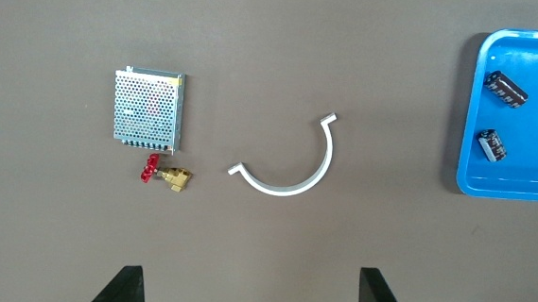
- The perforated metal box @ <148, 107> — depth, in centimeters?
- 57.6 cm
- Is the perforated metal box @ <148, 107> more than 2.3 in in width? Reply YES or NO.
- YES
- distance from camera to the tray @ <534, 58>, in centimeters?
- 57.0 cm
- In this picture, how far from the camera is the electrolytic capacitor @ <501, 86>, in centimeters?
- 55.5 cm
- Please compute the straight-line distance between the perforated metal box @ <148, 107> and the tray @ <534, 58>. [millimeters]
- 611 mm
